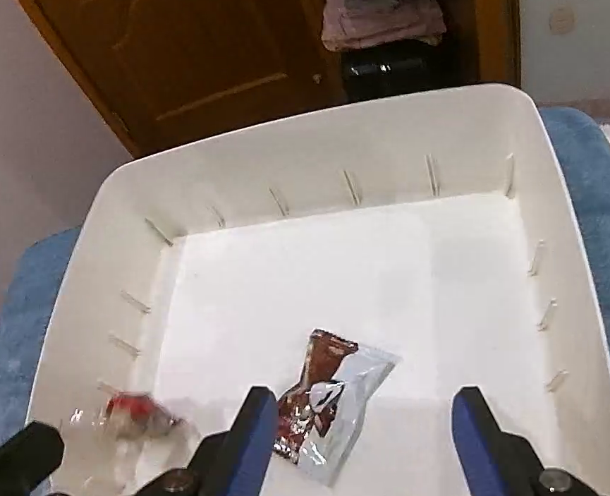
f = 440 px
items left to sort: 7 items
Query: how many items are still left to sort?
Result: there are 7 items left to sort.
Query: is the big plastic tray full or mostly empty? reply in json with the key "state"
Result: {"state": "mostly empty"}
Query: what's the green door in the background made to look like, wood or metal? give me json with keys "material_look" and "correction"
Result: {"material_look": "wood", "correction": "the door is brown, not green"}
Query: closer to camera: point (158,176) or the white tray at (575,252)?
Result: the white tray at (575,252)
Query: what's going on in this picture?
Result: a gripper is over a white plastic tray holding a shiny brown and silvery packet and a blurry red and clear item, with a door and some cloth in the background.
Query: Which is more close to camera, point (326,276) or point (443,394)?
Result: point (443,394)
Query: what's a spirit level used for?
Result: it's used to check whether a surface is perfectly horizontal or vertical.
